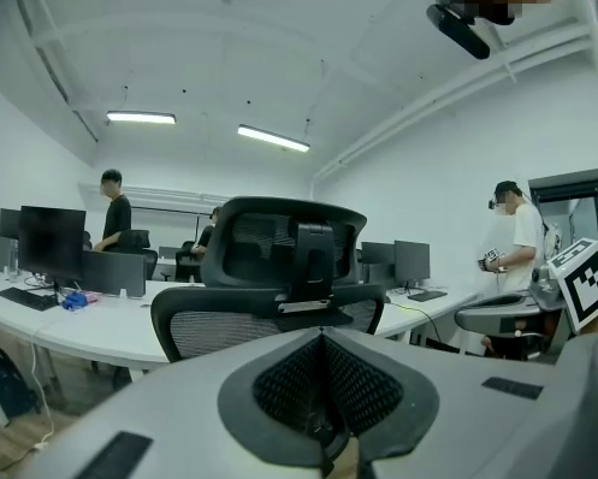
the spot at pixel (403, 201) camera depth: 2274 mm.
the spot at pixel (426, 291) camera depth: 1367 mm.
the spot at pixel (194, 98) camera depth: 2443 mm.
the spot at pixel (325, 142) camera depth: 3595 mm.
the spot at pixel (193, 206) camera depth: 3514 mm.
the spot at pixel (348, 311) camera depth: 368 mm.
